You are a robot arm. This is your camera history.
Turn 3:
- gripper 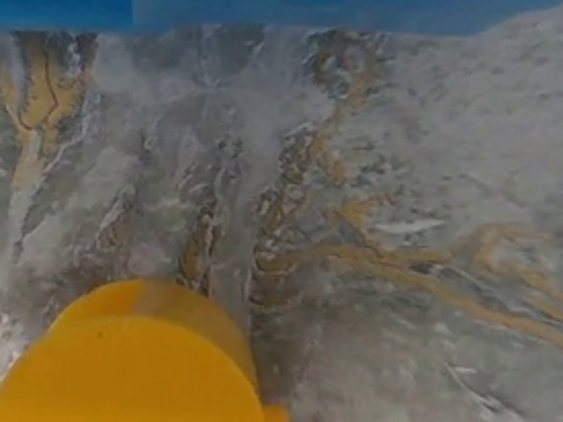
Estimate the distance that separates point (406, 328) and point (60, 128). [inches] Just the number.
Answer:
3
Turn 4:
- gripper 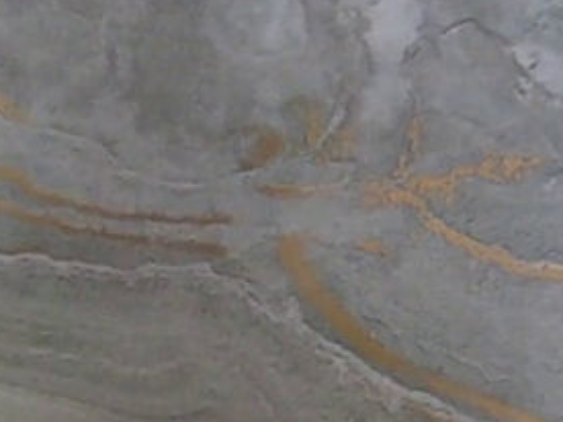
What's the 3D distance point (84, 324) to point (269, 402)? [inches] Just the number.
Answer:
1
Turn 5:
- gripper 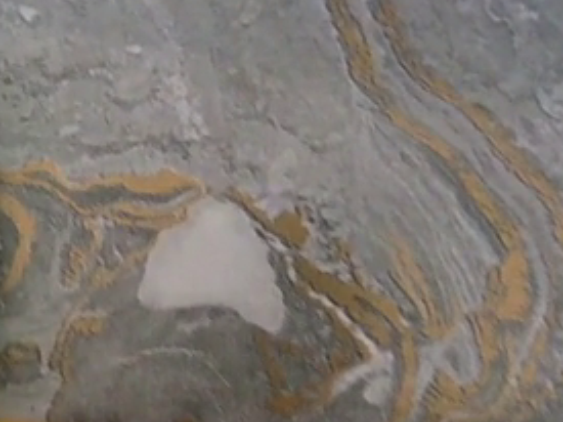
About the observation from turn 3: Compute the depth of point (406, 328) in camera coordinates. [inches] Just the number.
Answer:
5
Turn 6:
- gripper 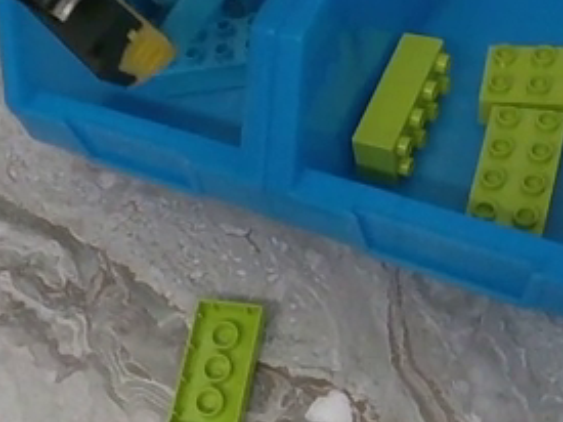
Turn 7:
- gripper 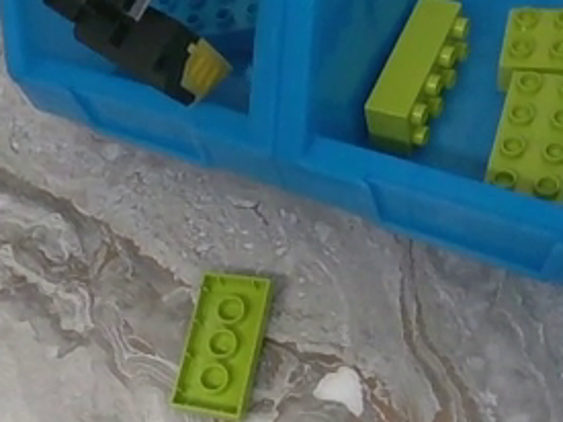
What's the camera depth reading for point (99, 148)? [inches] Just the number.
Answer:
17
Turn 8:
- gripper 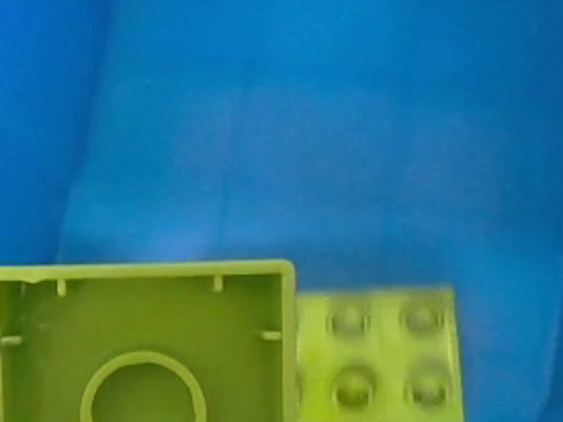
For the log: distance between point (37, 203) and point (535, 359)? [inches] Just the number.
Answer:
5
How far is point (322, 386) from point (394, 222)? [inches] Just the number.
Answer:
2
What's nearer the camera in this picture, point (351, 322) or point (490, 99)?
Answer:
point (351, 322)
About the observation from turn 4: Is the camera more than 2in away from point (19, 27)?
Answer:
yes
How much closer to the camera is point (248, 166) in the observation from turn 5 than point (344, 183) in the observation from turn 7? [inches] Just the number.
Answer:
8
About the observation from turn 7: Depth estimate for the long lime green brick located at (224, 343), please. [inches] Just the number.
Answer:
14
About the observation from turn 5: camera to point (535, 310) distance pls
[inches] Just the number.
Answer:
5
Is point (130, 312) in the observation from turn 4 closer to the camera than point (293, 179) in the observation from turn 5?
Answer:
yes
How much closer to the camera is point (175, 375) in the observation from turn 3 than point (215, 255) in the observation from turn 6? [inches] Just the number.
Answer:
12
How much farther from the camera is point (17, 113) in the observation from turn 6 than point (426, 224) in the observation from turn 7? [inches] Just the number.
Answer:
3
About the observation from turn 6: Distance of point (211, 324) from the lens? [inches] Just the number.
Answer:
15
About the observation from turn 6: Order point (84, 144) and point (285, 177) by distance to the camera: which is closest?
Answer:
point (285, 177)
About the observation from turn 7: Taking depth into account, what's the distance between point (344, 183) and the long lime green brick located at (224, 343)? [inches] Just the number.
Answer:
3
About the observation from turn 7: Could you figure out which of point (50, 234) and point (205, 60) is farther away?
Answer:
point (50, 234)
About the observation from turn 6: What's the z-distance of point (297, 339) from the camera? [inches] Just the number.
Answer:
15
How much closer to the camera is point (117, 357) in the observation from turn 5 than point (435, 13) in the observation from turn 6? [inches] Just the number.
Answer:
13
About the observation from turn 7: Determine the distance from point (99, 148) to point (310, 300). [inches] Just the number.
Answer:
6
